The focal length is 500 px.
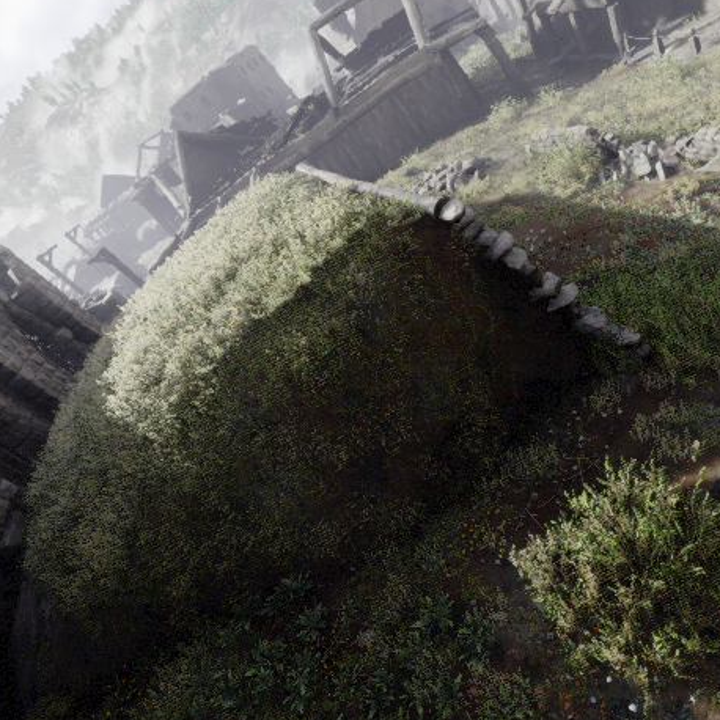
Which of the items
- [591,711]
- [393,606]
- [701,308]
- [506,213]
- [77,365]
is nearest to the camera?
[591,711]

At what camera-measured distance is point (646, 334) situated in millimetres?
6178

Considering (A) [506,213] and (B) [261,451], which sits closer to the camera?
(B) [261,451]

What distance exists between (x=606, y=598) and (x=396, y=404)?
272 centimetres

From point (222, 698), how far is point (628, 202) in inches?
397

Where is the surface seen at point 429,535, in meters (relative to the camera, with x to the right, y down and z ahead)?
(0.78, 1.85, 5.60)

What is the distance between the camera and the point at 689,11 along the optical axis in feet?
51.5

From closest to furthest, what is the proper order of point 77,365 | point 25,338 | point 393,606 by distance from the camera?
point 393,606, point 25,338, point 77,365

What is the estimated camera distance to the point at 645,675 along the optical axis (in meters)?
3.62

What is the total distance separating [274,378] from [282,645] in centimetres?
269

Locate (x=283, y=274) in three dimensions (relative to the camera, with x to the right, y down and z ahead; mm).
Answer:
(-904, -1065, 6111)

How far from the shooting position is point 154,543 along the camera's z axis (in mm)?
6072

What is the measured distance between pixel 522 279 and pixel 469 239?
87 cm

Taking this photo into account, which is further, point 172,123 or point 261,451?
point 172,123

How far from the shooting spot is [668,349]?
19.9 ft

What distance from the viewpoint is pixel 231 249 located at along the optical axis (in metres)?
7.80

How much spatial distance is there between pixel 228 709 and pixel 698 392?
5.79 metres

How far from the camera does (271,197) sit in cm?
957

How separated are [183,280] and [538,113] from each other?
15.4 metres

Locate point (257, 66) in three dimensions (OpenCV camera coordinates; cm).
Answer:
(-1042, -3001, 4932)

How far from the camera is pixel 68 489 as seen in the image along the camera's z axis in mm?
6957

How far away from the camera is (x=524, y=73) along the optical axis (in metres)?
24.2

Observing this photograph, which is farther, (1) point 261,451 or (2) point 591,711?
(1) point 261,451
